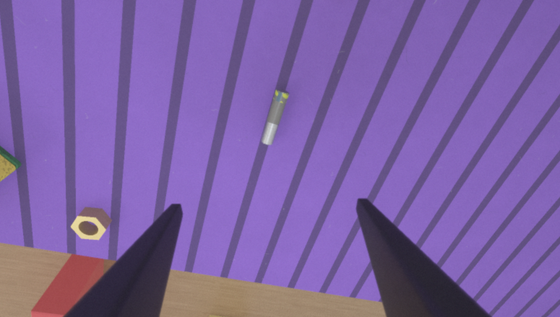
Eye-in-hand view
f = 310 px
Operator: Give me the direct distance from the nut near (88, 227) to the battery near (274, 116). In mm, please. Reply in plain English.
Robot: The distance from the nut near (88, 227) to the battery near (274, 116) is 202 millimeters.
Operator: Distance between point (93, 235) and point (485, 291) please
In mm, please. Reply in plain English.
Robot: The segment joining point (93, 235) and point (485, 291) has a length of 433 millimeters.
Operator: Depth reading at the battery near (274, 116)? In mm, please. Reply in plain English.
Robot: In this image, the depth of the battery near (274, 116) is roughly 237 millimeters.
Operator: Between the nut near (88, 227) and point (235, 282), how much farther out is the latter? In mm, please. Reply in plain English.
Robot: From the viewpoint, point (235, 282) is farther than the nut near (88, 227) by approximately 1212 millimeters.
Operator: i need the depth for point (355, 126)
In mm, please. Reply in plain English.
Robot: The picture puts point (355, 126) at a depth of 257 millimeters.
